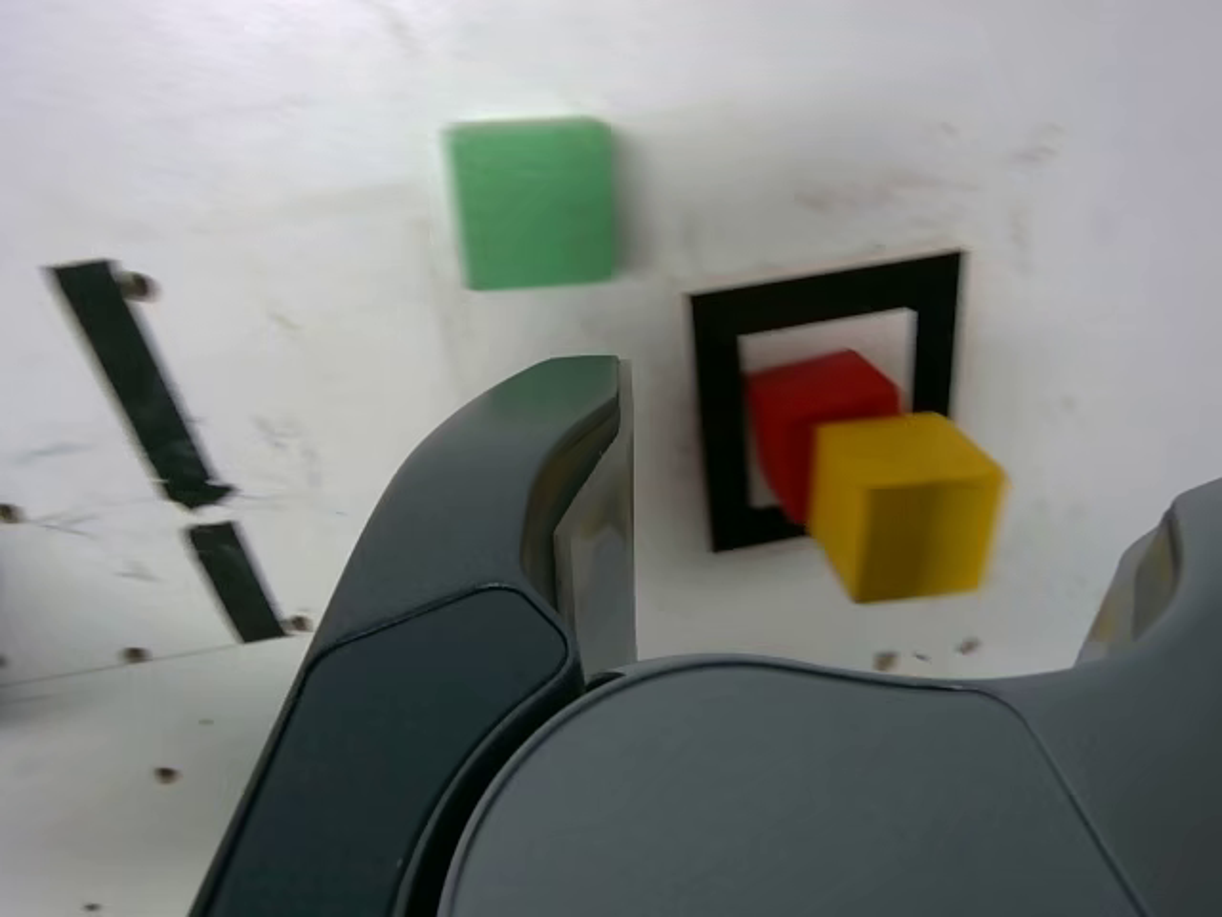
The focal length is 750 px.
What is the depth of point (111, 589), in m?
0.276
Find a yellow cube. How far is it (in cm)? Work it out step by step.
Location: (904, 503)
Opposite edges: (808, 508), (1001, 508)
Size in pixels = 1001 - 808 = 193 px
Physical size ≈ 5.4 cm
Distance = focal length × physical size / size in pixels = 750 × 5.4 / 193 = 21.0 cm
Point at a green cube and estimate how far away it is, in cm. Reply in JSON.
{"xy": [533, 201], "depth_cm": 19.8}
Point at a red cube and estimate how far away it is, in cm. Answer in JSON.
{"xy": [812, 423], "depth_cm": 23.1}
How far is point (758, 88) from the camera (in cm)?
22.0
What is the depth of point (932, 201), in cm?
24.1
